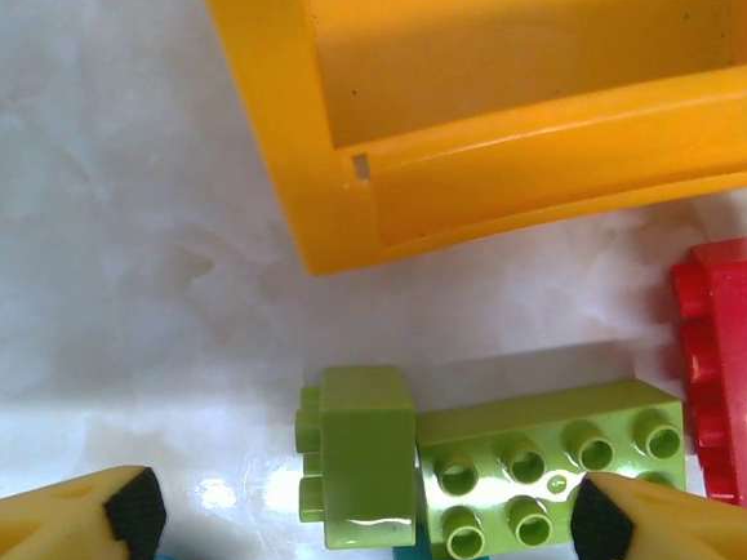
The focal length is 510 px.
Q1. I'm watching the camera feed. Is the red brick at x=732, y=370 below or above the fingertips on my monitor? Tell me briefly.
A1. In the picture, the red brick at x=732, y=370 is above the fingertips.

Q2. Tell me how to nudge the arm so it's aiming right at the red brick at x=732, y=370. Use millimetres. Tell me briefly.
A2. Jog 80 mm to the right and 12 mm up.

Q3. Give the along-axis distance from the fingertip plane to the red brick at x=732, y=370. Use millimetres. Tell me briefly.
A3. Around 24 mm to go.

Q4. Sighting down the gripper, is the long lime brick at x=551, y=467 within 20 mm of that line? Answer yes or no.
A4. no

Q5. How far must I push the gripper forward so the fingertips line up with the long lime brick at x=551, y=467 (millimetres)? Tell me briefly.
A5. 22 mm in the pointing direction.

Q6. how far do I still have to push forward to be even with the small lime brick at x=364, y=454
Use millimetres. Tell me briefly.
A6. Roughly 11 mm.

